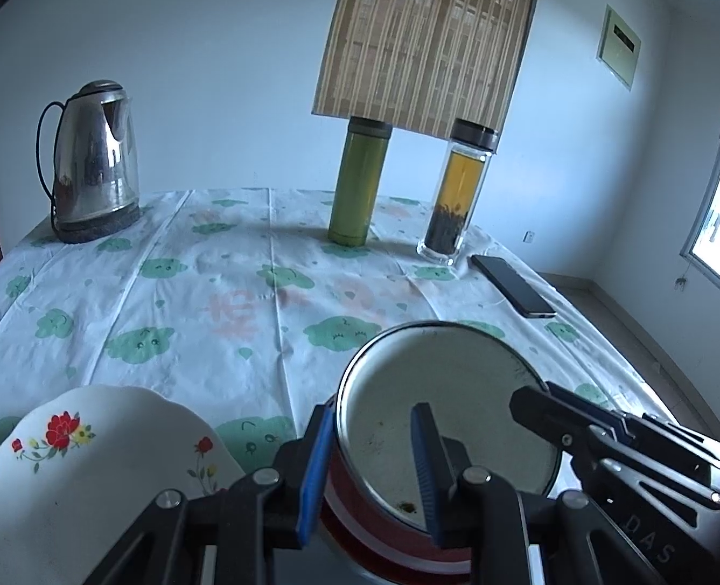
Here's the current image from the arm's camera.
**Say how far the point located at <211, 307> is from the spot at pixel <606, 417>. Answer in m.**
0.315m

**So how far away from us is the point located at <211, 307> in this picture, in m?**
0.293m

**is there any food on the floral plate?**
No, the visible part of the plate is empty.

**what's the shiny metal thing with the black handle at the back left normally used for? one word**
Boiling

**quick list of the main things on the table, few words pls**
Kettle, two bottles, phone, plate, enamel mug

